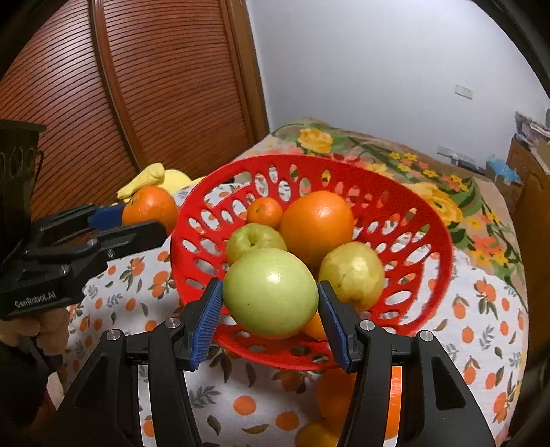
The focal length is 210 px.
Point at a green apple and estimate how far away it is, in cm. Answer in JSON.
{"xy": [270, 292], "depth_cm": 9.5}
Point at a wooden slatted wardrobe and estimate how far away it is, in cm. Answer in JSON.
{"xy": [155, 86], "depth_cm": 62.1}
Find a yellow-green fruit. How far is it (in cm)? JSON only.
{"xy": [351, 272], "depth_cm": 14.8}
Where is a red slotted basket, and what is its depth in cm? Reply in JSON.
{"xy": [430, 220], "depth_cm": 14.5}
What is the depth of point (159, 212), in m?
0.12
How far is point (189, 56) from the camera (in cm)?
67.4
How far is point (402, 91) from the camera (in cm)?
123.0
